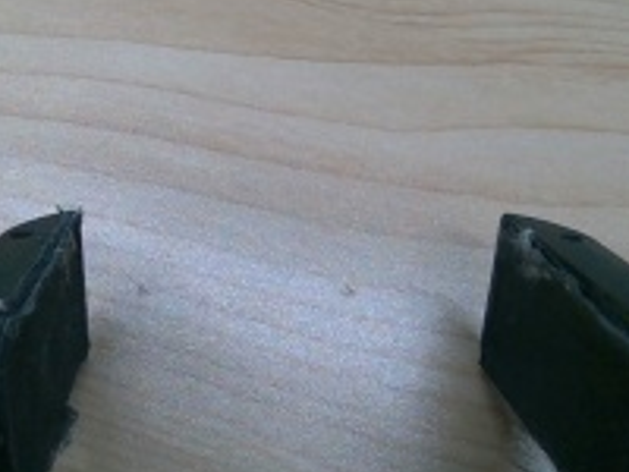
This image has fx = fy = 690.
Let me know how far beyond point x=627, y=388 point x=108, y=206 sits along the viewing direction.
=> 0.046 metres
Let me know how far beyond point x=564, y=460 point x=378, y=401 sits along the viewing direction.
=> 0.024 metres
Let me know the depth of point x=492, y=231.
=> 0.119 metres
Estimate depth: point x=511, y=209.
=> 0.122 metres
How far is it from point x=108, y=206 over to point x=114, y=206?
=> 0.001 metres
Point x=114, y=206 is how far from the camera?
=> 0.114 metres
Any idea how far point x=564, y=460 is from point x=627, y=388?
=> 0.015 metres
